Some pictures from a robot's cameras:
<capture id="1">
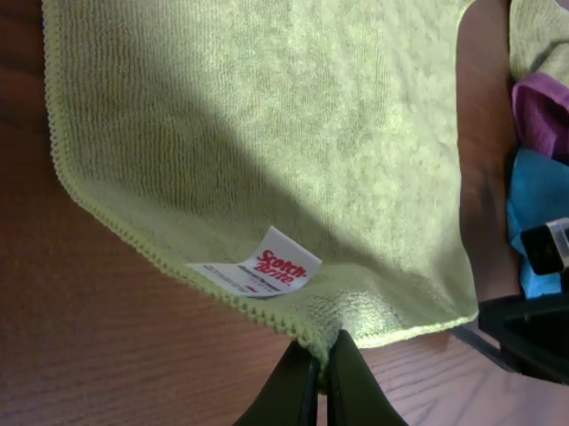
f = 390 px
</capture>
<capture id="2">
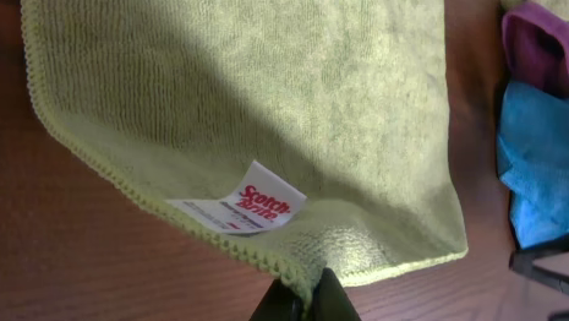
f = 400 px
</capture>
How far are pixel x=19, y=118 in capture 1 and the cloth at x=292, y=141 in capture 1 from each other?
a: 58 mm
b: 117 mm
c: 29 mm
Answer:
b
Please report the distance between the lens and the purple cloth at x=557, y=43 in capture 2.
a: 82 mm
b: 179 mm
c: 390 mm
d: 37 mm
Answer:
c
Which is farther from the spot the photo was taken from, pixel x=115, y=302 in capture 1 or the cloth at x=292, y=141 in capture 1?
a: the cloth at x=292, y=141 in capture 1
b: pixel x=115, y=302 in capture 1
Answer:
a
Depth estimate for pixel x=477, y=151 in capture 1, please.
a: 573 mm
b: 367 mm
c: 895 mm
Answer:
b
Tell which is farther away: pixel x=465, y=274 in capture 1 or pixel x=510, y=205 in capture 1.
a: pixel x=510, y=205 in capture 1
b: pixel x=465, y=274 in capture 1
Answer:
a
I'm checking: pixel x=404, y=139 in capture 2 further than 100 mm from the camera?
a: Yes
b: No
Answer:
a
